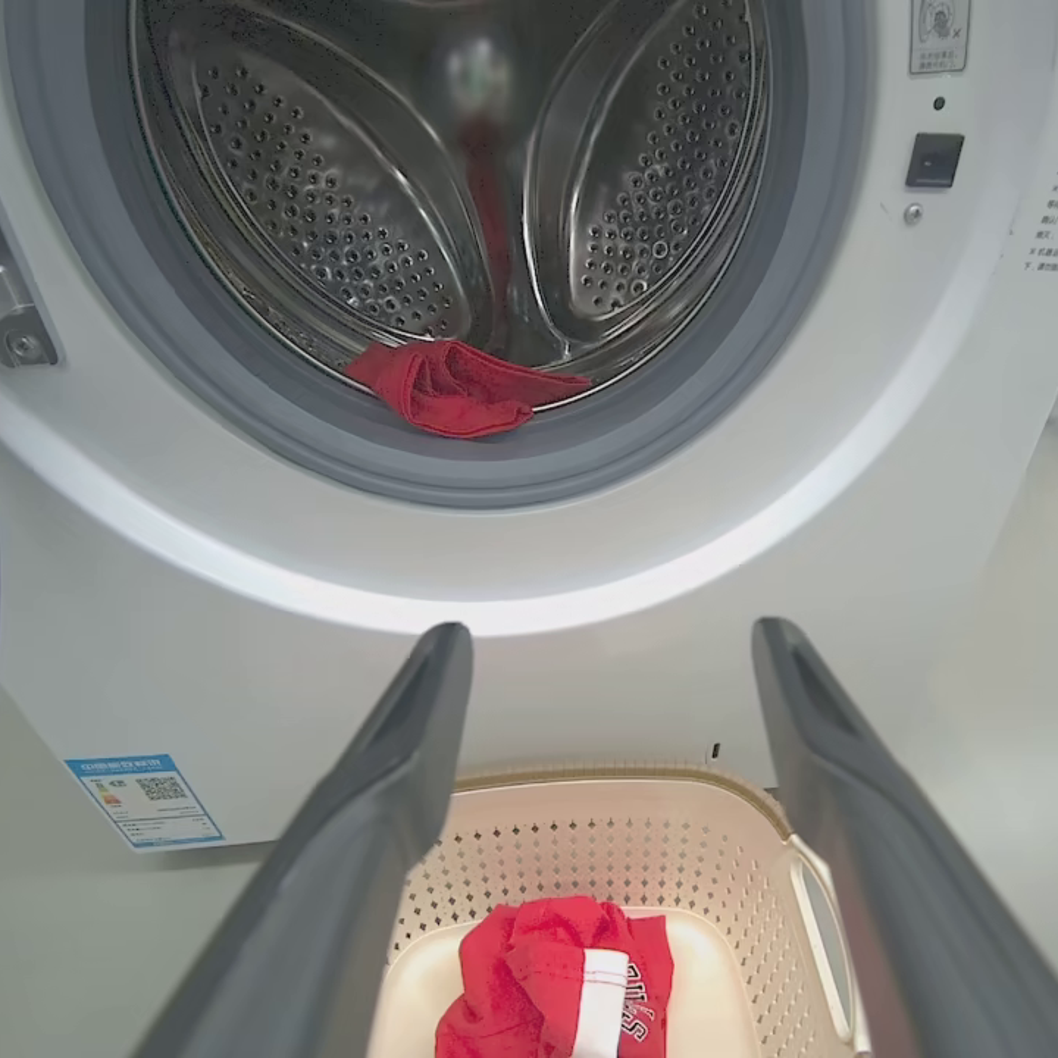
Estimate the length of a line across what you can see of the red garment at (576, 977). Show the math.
Actual span ~ 12.7 cm
Edge pixels: (463, 977), (672, 977)
Apparent span = 672 - 463 = 209 px
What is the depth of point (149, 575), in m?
0.360
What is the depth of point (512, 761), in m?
0.494
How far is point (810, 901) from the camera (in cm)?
37.9
